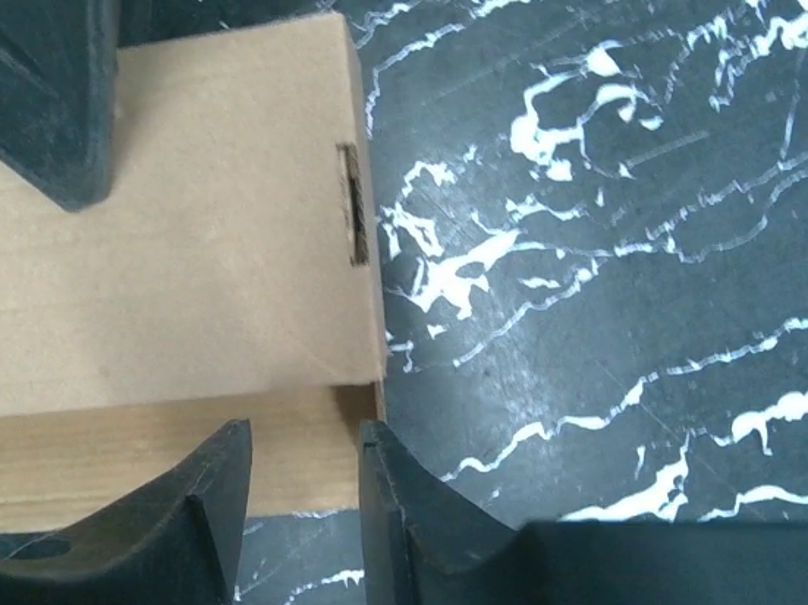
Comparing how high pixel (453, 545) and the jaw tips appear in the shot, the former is lower.
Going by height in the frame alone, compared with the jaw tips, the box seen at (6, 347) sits higher.
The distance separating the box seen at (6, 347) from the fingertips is 9 centimeters.
